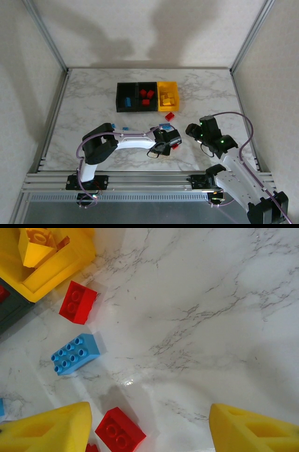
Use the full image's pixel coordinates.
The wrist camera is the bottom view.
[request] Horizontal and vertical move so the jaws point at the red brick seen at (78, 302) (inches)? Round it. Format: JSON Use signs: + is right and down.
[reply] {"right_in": -4, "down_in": -1}
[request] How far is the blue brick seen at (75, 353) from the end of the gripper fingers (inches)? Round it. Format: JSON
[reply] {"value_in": 7}
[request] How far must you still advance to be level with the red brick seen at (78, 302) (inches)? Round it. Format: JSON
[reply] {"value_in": 7}
